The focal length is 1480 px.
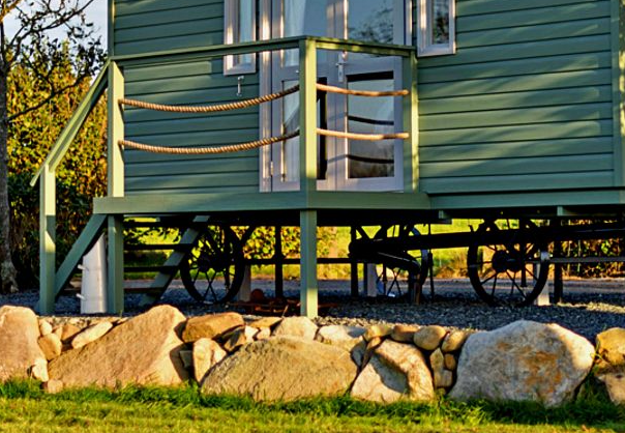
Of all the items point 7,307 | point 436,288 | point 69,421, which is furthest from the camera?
point 436,288

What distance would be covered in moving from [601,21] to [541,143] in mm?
1059

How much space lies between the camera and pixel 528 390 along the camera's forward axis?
324 inches

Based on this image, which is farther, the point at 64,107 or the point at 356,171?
the point at 64,107

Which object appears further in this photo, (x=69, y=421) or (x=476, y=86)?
(x=476, y=86)

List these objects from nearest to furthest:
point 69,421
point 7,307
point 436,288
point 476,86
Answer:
1. point 69,421
2. point 7,307
3. point 476,86
4. point 436,288

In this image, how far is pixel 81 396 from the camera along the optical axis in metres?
9.16

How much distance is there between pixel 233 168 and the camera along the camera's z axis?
43.6ft

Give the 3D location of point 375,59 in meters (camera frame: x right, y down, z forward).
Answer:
(0.52, -1.31, 12.36)

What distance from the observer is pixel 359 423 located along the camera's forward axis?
26.3 feet

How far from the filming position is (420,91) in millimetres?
12108

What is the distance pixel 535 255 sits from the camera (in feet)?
40.4

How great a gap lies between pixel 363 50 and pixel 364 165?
4.07ft

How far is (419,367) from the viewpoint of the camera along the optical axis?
28.2ft

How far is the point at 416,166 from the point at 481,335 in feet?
12.2

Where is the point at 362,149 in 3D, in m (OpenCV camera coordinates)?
(0.42, -0.56, 12.50)

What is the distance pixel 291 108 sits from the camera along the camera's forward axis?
12.9 metres

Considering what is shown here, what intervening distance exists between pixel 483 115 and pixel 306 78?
1.64 m

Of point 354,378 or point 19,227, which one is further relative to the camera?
point 19,227

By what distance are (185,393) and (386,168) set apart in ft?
13.2

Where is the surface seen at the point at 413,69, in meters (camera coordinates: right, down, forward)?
(0.82, -1.20, 12.02)

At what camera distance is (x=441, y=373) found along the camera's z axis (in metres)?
8.60

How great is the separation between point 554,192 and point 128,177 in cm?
455
